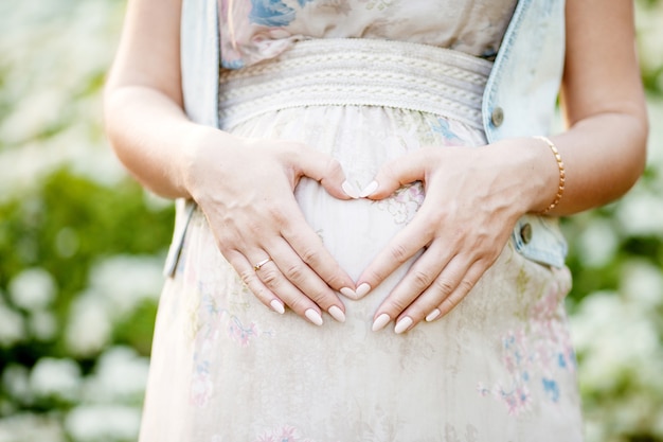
Q: How far are the gold bracelet at (x=560, y=174) and the lace waistband at (x=357, y=81) from each other? Use a full sentence.
A: The distance of the gold bracelet at (x=560, y=174) from the lace waistband at (x=357, y=81) is about 18.6 centimeters.
